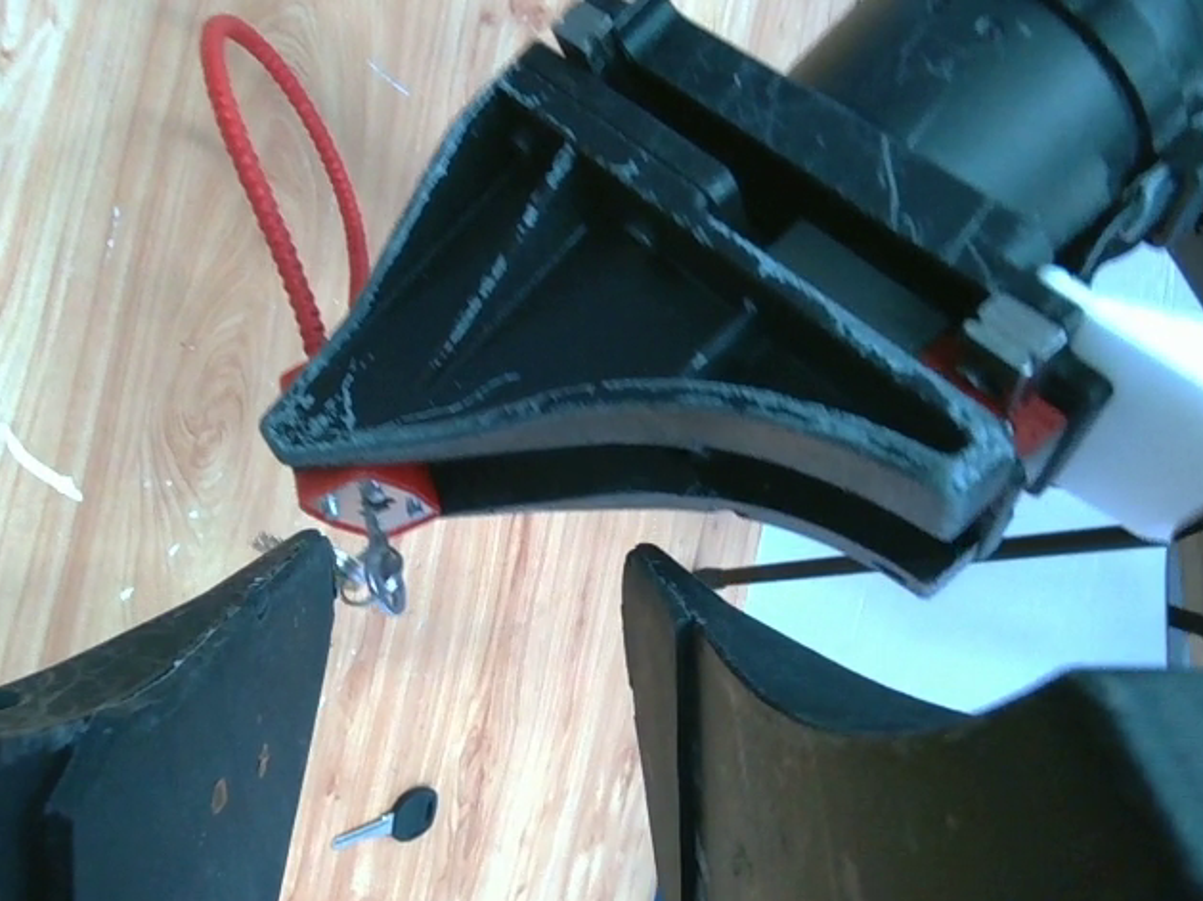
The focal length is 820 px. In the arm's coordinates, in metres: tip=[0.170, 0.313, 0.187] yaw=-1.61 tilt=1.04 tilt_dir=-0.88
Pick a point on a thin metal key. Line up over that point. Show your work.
Thin metal key: pixel (406, 821)
Going straight down, the gripper lands at: (372, 522)
Offset right in the picture ≈ 0.134 m
Offset up in the picture ≈ -0.230 m
Picture right, in the arm's axes = (cos(yaw), sin(yaw)) = (cos(-1.61), sin(-1.61)) = (-0.039, -0.999)
Picture up, in the arm's axes = (-sin(yaw), cos(yaw)) = (0.999, -0.039)
Move = offset right · picture right + offset up · picture up = 0.134 · (-0.039, -0.999) + (-0.230) · (0.999, -0.039) = (-0.235, -0.125) m
New position = tip + move = (0.170, 0.313) + (-0.235, -0.125) = (-0.065, 0.188) m
Distance to move = √((-0.235)² + (-0.125)²) = 0.266 m
Lined up already (within 0.02 m)? 0.266 ≥ 0.02, so no
